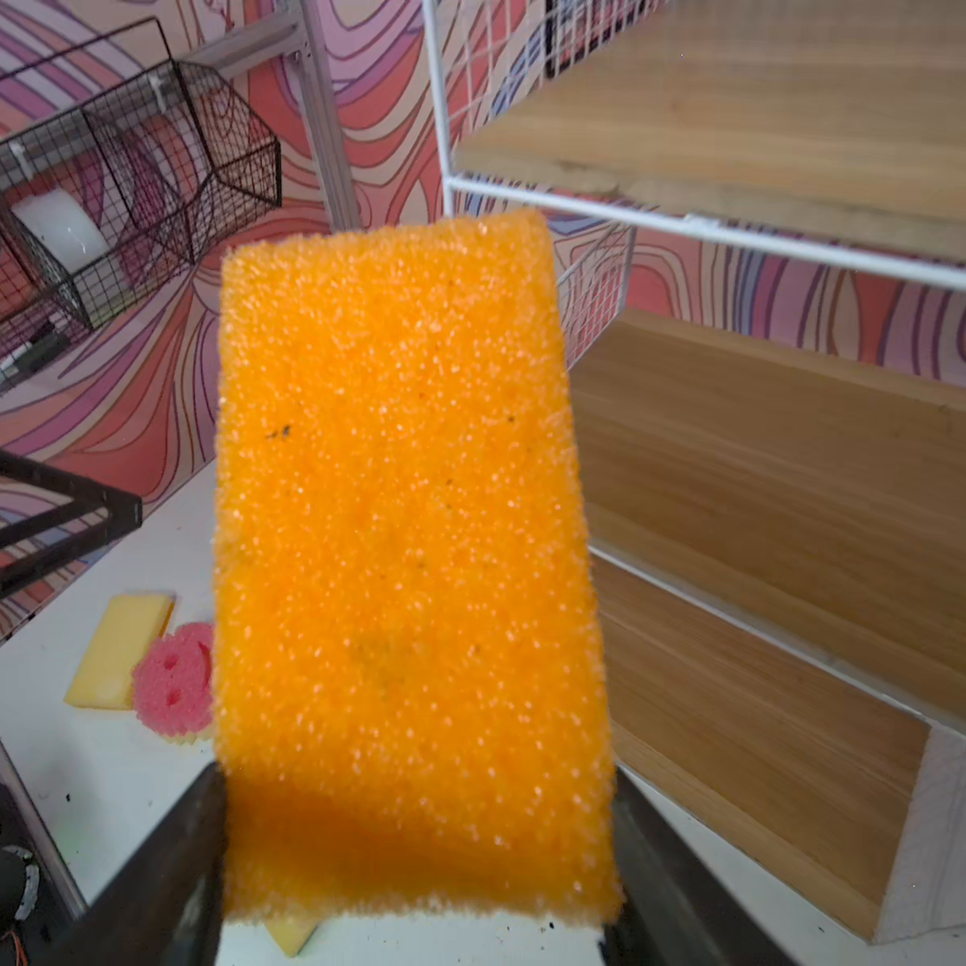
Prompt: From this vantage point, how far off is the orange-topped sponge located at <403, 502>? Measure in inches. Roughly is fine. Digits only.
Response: 4

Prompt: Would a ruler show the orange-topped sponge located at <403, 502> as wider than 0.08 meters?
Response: Nope

